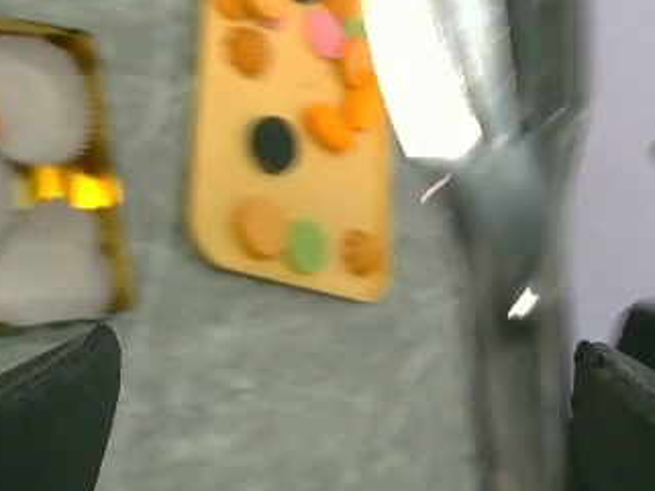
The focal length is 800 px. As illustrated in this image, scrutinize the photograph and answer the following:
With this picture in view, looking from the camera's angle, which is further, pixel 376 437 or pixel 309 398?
pixel 376 437

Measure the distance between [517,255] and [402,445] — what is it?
1.880ft

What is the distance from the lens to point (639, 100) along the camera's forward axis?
2.623ft

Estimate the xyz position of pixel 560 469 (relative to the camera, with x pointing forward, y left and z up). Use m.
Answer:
(0.177, -0.053, -0.051)

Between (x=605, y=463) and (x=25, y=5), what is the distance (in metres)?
0.486

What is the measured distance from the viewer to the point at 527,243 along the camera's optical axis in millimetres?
169

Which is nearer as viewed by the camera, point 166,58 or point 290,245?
point 166,58

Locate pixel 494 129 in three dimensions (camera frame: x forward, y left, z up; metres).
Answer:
(0.167, -0.035, 0.024)

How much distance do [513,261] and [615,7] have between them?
739 mm

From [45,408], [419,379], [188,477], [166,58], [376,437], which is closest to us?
[45,408]

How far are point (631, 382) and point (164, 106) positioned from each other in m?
0.504

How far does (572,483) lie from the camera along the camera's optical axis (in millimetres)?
181

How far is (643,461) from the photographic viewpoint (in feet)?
0.352

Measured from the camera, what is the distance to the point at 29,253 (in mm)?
451

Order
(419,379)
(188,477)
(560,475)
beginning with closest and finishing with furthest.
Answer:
(560,475)
(188,477)
(419,379)

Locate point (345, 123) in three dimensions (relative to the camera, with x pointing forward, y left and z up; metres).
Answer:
(0.705, -0.017, 0.107)

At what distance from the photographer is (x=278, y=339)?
621 millimetres

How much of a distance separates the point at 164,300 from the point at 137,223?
0.055 m

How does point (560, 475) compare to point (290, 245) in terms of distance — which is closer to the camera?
point (560, 475)

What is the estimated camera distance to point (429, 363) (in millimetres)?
764

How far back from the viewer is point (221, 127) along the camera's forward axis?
0.612 metres

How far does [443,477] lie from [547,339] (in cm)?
61.7

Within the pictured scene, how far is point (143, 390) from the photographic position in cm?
52.5
